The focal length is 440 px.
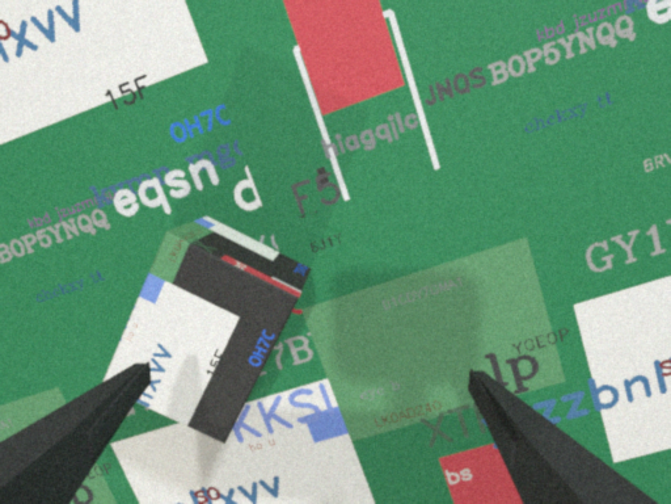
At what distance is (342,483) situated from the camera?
0.808 feet

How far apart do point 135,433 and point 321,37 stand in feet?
0.753

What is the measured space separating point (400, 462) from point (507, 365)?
0.079m

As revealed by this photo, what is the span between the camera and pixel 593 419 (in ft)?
0.758

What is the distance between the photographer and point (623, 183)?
0.206m

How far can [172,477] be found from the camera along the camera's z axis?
0.251 meters

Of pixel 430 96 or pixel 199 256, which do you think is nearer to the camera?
pixel 199 256

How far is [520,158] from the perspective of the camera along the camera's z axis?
0.676 feet

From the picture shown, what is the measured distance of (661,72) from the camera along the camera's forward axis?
0.196 m

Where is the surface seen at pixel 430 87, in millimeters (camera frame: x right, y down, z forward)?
(43, -75, 201)

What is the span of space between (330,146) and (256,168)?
3.8 centimetres

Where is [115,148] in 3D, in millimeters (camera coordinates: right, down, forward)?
(-107, -50, 214)

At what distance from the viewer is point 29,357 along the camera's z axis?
0.239m

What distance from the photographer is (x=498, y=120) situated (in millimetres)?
203

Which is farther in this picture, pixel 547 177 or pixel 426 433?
pixel 426 433

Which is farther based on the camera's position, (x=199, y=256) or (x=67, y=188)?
(x=67, y=188)

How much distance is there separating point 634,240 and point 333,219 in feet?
0.476

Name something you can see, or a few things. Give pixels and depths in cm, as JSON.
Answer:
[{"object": "box", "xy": [209, 323], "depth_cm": 17.8}]
